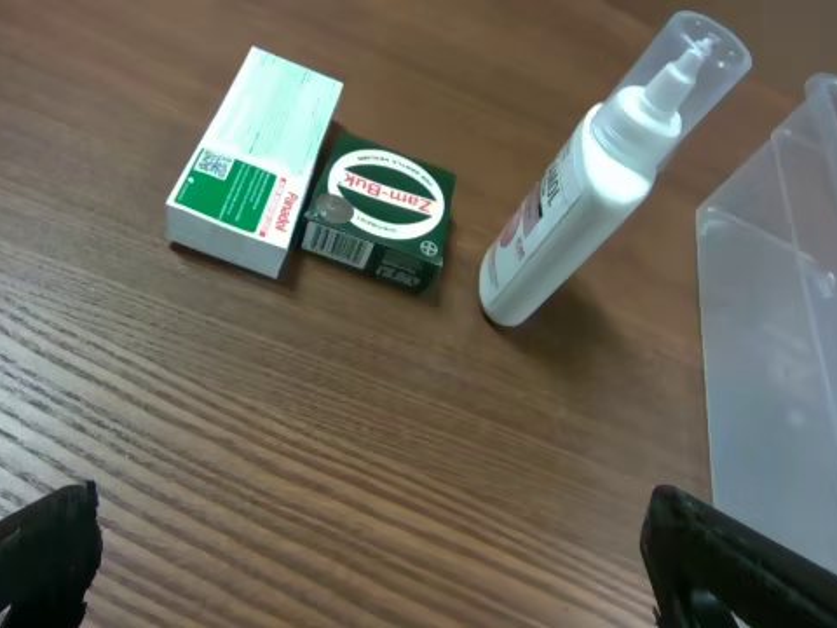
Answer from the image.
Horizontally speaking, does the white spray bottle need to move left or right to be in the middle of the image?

Left.

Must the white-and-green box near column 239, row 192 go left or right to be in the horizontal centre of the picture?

Right.

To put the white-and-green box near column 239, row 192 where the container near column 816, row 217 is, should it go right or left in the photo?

Right.

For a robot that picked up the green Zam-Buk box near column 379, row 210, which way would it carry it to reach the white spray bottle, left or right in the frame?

Right.

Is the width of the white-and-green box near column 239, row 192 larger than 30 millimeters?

Yes.

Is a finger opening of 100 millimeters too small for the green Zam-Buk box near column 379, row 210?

No.

